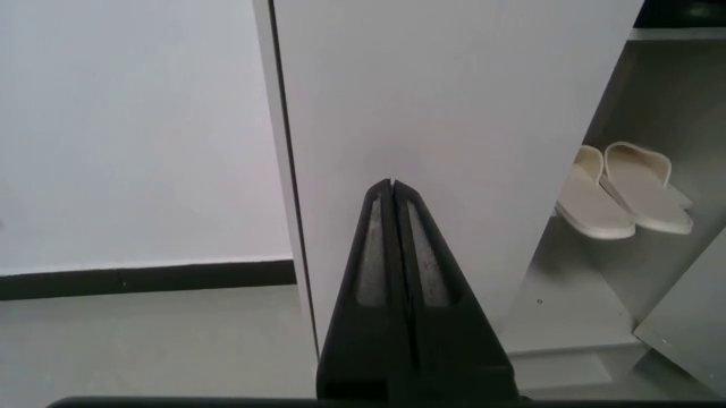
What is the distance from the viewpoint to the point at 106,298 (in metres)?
0.749

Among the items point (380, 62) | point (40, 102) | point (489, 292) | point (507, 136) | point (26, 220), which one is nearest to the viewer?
point (380, 62)

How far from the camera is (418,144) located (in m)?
0.280

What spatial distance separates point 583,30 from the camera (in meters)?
0.238

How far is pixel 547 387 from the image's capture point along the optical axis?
0.614 meters

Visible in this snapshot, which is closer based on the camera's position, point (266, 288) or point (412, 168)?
point (412, 168)

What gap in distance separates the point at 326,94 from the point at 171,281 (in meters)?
0.652

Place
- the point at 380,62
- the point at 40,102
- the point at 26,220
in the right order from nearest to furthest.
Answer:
the point at 380,62
the point at 40,102
the point at 26,220

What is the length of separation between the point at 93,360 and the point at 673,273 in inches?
36.14

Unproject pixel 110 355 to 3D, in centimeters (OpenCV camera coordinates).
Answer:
(-44.8, 26.3, 66.2)

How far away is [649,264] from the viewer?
51.9 centimetres

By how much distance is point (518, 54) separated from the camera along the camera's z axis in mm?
245

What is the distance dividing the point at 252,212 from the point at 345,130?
44.3 centimetres

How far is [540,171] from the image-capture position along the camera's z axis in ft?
1.020

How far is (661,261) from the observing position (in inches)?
19.61

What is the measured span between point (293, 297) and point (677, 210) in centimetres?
62.1

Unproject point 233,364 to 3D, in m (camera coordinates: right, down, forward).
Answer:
(-0.225, 0.275, 0.653)

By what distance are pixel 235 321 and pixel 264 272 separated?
106 millimetres

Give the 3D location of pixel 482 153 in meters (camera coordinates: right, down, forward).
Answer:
(0.096, -0.043, 0.292)

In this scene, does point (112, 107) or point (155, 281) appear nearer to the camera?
point (112, 107)

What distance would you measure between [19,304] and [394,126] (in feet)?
2.890

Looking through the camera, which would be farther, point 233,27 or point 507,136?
point 233,27

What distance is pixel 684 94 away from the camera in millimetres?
462
